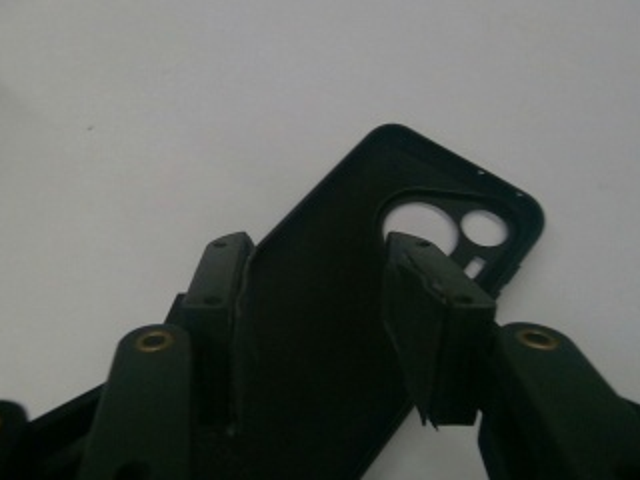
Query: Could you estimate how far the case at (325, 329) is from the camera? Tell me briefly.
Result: I'd estimate 0.159 m.
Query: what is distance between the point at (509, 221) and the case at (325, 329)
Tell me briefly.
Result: About 0.087 m.
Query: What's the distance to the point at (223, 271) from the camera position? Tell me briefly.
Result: That's 0.085 m.
